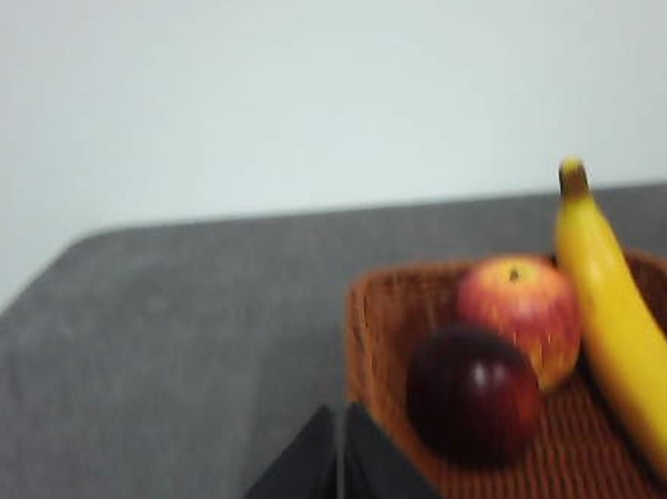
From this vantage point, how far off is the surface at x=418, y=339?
42.6 cm
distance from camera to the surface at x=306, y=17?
66.6 cm
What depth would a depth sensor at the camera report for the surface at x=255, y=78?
68.7 cm
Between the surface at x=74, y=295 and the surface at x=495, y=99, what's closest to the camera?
the surface at x=74, y=295
